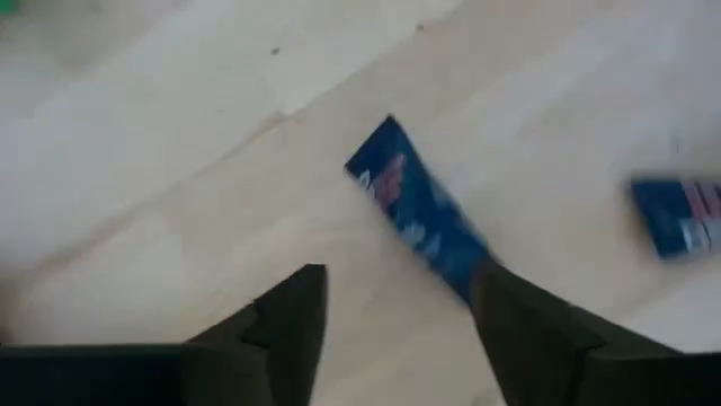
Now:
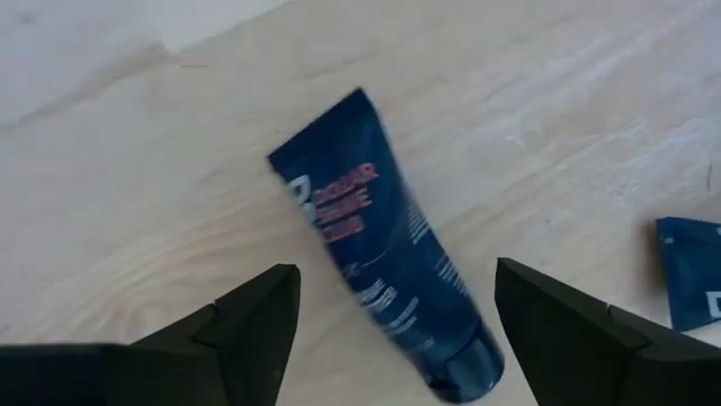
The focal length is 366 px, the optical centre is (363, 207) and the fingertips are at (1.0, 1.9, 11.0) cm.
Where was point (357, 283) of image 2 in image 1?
[402, 225]
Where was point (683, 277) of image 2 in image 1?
[661, 224]
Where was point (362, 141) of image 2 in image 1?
[396, 146]
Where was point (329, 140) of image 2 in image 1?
[378, 148]
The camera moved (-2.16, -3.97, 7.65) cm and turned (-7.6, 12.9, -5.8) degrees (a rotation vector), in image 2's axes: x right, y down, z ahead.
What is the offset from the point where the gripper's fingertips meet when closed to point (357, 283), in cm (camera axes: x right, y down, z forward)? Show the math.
In image 1: (402, 225)
Lens distortion: small
Corrected for the turn = (402, 225) rotated by (7.6, -12.9, 5.8) degrees = (320, 176)
Shift in y = 176 − 283 = -107 px
Pixels from centre = 176 − 207 = -31 px
Depth = (focal length × move down − pixels from centre × move ahead) ÷ shift = (366 × (-3.97) − (-31) × 7.65) ÷ (-107) = (-1453.02 − (-237.15)) ÷ (-107) = -1215.87 ÷ (-107) = 11.4 cm
Right of the camera = (x − centre x) × depth ÷ focal length = (357 − 363) × 11.4 ÷ 366 = -0.2 cm
Down from the camera = (y − centre y) × depth ÷ focal length = (283 − 207) × 11.4 ÷ 366 = 2.4 cm
From the fingertips = (right, down, depth) − fingertips = (-0.2, 2.4, 11.4) − (1.0, 1.9, 11.0) = (-1.2, 0.5, 0.4) cm
Between the fingers? yes
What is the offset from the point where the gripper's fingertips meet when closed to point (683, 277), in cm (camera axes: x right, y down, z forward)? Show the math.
In image 1: (661, 224)
Lens distortion: small
Corrected for the turn = (661, 224) rotated by (7.6, -12.9, 5.8) degrees = (543, 198)
Shift in x = 543 − 683 = -140 px
Pixels from centre = 543 − 363 = 180 px
Depth = (focal length × move right − pixels from centre × move ahead) ÷ shift = (366 × (-2.16) − 180 × 7.65) ÷ (-140) = (-790.56 − 1377) ÷ (-140) = -2167.56 ÷ (-140) = 15.5 cm
Right of the camera ≈ 13.7 cm
Down from the camera ≈ 3.0 cm
From the fingertips = (right, down, depth) − fingertips = (13.7, 3.0, 15.5) − (1.0, 1.9, 11.0) = (12.7, 1.1, 4.5) cm
Between the fingers? no
